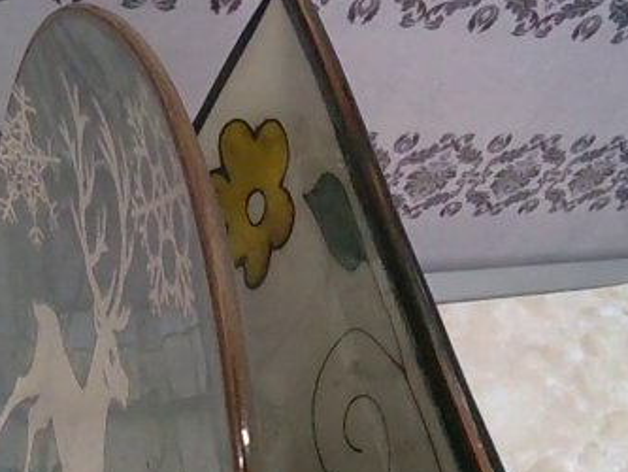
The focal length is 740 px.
Find the depth of the point at x=617, y=369.
Answer: Close to 0.485 m.
Find the depth of the point at x=295, y=146.
Answer: Close to 0.195 m.
Find the depth of the point at x=261, y=269.
Answer: Close to 0.212 m.
Find the depth of the point at x=562, y=361.
Answer: Close to 0.473 m.
Find the depth of the point at x=466, y=274.
Answer: Close to 0.503 m.
Find the depth of the point at x=66, y=299.
Answer: Close to 0.175 m.
Determine the distance from the point at x=562, y=361 to the point at x=261, y=269.
Answer: 0.318 m
